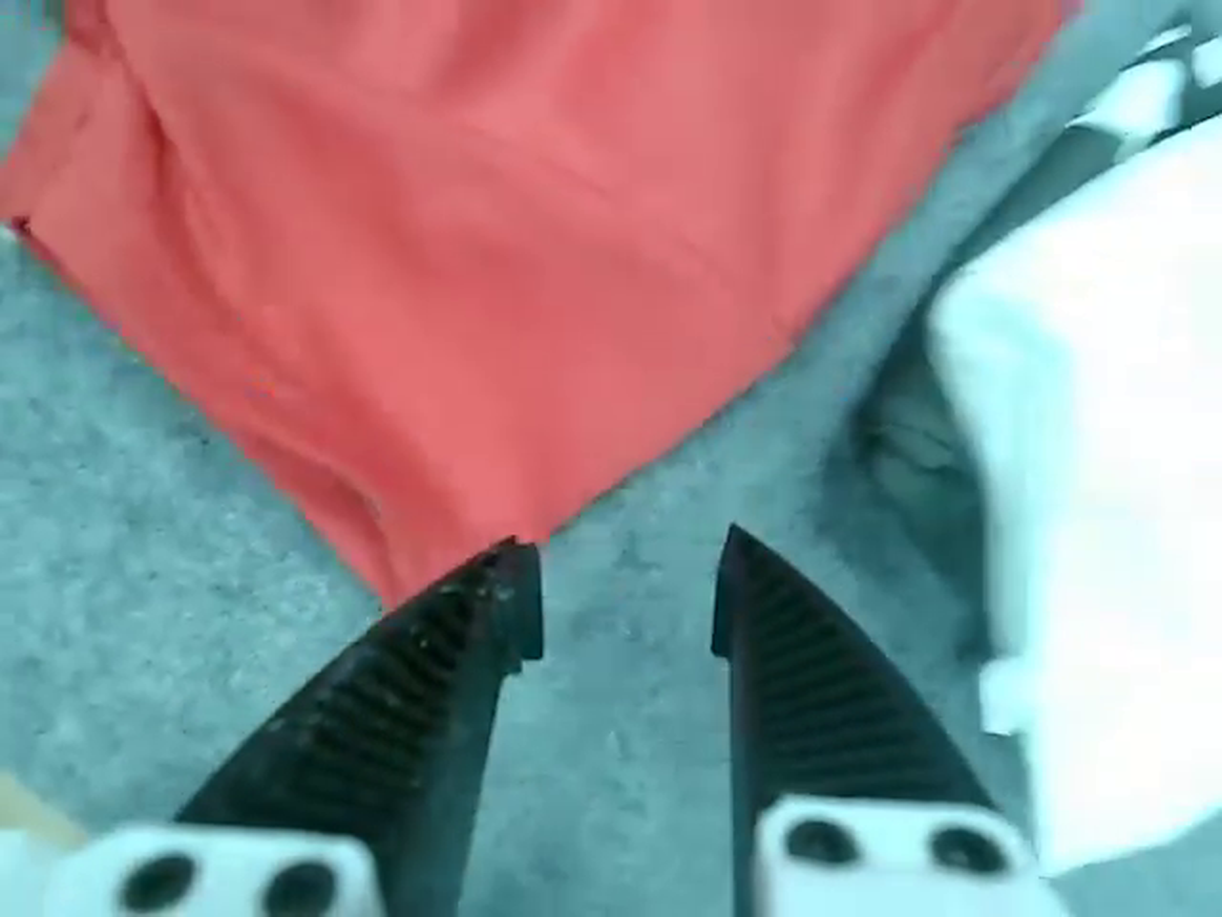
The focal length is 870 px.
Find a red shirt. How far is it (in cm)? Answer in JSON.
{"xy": [499, 251], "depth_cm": 17.9}
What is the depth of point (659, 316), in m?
0.194
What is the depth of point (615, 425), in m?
0.195
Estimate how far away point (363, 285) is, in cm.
17.2
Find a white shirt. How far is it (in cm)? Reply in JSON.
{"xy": [1108, 461], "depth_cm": 18.0}
